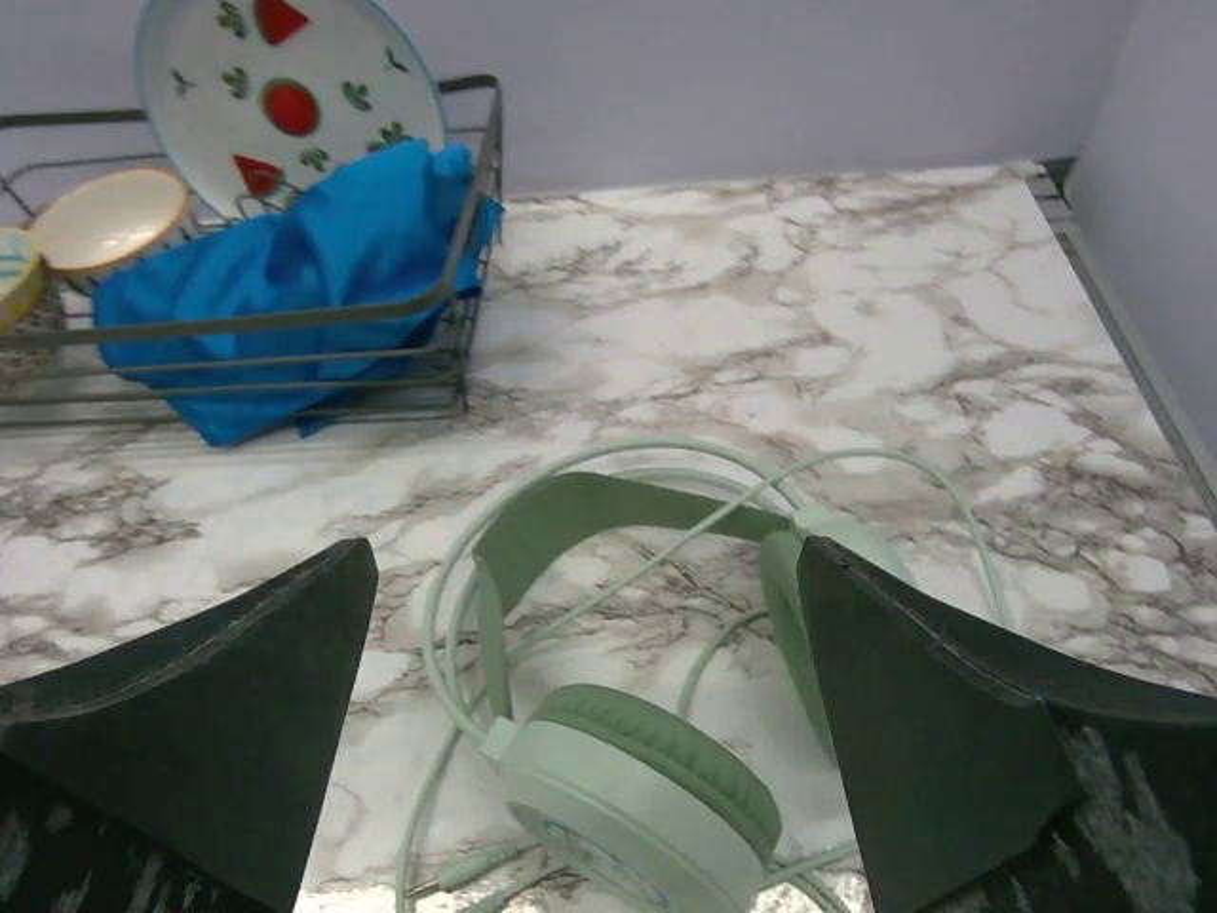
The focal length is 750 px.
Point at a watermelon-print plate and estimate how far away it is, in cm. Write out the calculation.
Pixel: (263, 94)
Endpoints: (145, 109), (442, 109)
Apparent size = 442 - 145 = 297 px
True size ≈ 20.4 cm
Distance from the camera = focal length * true size / apparent size = 750 * 20.4 / 297 = 51.5 cm
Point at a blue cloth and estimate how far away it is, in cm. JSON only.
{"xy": [366, 238], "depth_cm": 39.3}
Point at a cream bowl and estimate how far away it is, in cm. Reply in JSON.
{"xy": [128, 213], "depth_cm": 53.3}
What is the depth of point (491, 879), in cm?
31.1
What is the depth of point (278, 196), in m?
0.55
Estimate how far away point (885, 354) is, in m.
0.47
